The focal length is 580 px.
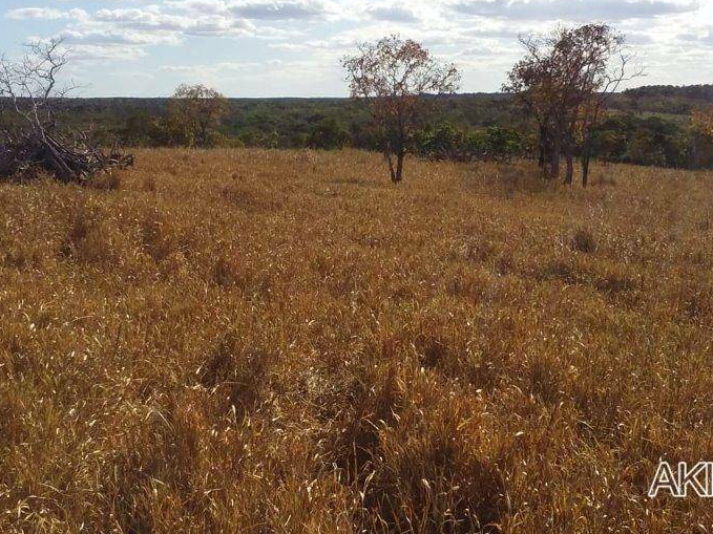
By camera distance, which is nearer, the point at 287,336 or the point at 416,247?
the point at 287,336

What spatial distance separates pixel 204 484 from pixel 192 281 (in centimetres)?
360

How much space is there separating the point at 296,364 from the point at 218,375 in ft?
1.87

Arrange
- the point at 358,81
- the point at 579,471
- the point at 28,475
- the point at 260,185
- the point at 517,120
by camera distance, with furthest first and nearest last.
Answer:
the point at 517,120 → the point at 358,81 → the point at 260,185 → the point at 579,471 → the point at 28,475

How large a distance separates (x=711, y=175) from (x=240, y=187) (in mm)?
26780

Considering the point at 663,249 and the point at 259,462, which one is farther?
the point at 663,249

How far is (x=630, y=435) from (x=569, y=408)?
370 millimetres

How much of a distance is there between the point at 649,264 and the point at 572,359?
4.62 metres

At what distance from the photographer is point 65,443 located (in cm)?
278

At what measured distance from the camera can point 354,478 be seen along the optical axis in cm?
305

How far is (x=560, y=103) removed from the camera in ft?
67.8

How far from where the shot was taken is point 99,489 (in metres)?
2.54

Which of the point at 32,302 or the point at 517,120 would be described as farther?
the point at 517,120

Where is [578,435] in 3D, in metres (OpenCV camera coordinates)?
(1.27, 0.97, 3.42)

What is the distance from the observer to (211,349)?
13.4 feet

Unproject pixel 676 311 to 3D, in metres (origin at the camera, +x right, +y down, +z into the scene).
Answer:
(3.30, 0.46, 6.21)

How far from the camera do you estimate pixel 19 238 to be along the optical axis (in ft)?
21.6

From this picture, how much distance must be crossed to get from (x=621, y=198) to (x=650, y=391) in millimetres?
14497

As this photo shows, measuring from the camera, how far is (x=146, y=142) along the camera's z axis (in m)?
40.4

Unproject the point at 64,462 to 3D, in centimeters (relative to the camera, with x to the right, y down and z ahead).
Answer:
(-136, 91, 262)

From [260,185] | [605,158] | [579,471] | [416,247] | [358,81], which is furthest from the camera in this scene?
[605,158]

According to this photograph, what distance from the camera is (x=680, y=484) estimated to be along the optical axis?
296 centimetres

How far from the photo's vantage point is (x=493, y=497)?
107 inches
